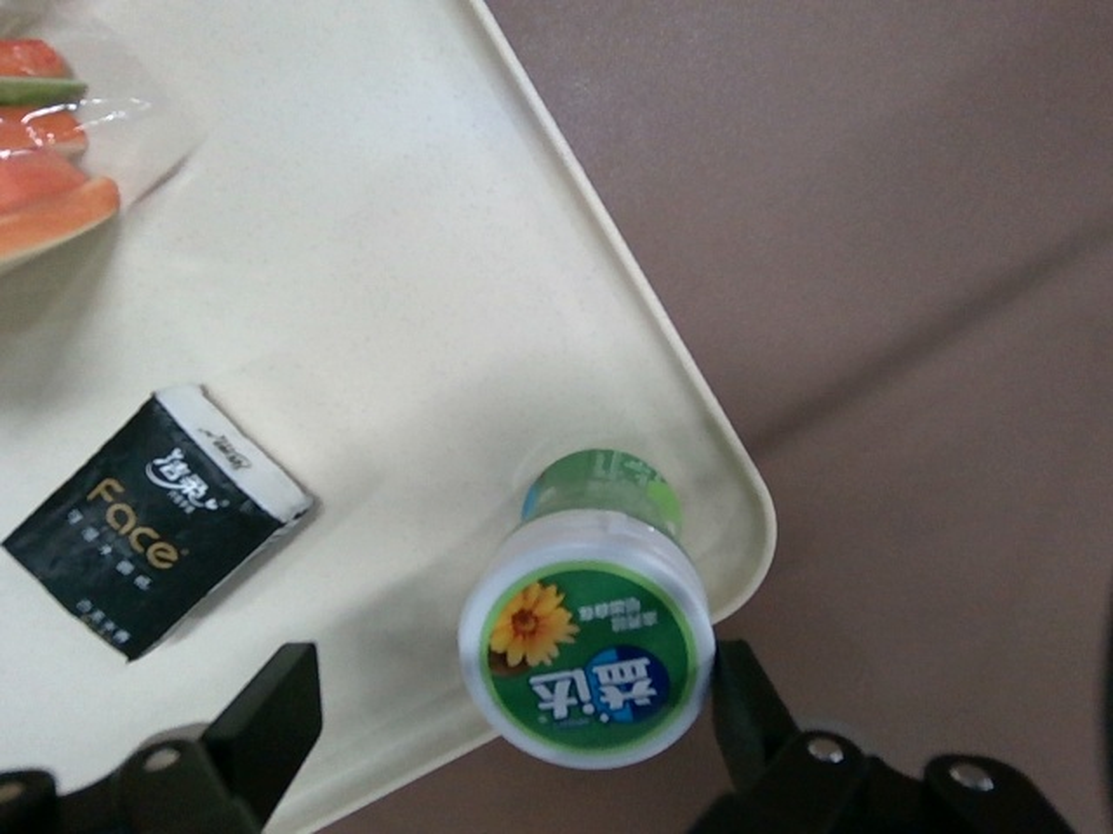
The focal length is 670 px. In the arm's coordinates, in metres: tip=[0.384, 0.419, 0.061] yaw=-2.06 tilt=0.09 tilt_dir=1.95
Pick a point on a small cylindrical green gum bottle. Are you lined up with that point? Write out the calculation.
Small cylindrical green gum bottle: pixel (586, 647)
Spot straight below the gripper: (522, 647)
Gap right in the image ≈ 0.015 m
Gap up in the image ≈ 0.009 m
Image right, in the arm's axes = (cos(yaw), sin(yaw)) = (cos(-2.06), sin(-2.06)) = (-0.470, -0.883)
Image up, in the arm's axes = (-sin(yaw), cos(yaw)) = (0.883, -0.470)
Move = gap right × image right + gap up × image up = 0.015 × (-0.470, -0.883) + 0.009 × (0.883, -0.470) = (0.001, -0.017) m
Goal = tip + move = (0.384, 0.419) + (0.001, -0.017) = (0.385, 0.402) m
Distance to move = √(0.001² + (-0.017)²) = 0.017 m
Lined up (within 0.02 m)? 0.017 < 0.02, so yes
